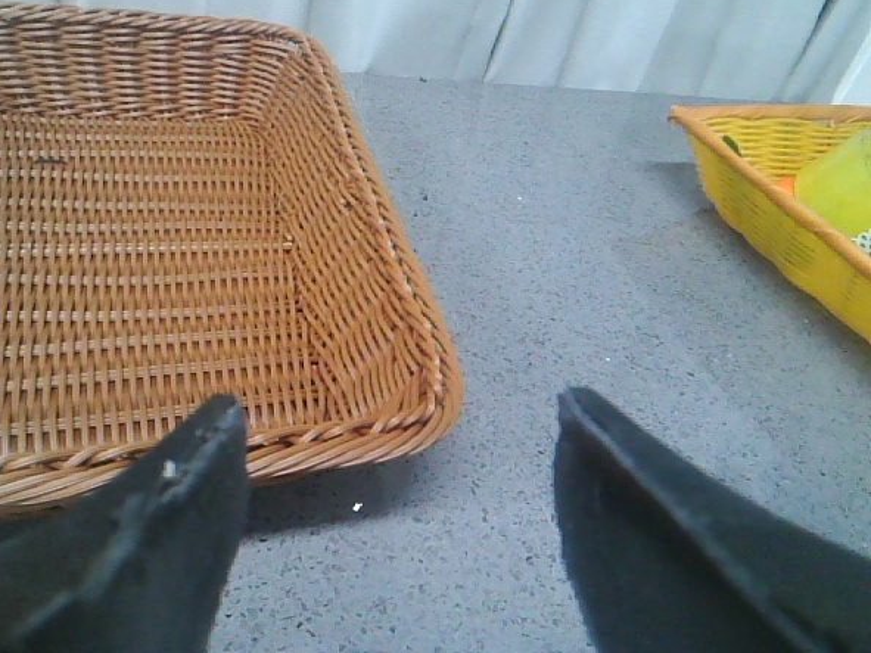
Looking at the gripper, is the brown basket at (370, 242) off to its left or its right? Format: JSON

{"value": "left"}

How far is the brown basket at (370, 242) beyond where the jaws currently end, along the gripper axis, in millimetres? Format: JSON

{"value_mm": 213}

